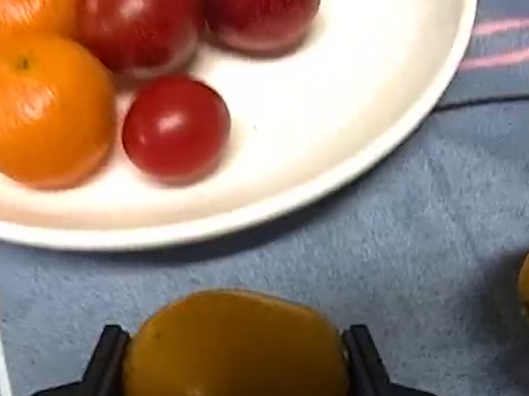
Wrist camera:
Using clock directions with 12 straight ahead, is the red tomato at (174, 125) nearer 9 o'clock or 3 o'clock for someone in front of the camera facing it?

3 o'clock

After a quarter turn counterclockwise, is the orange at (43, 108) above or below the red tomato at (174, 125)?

below

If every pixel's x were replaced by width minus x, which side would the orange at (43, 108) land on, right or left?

right

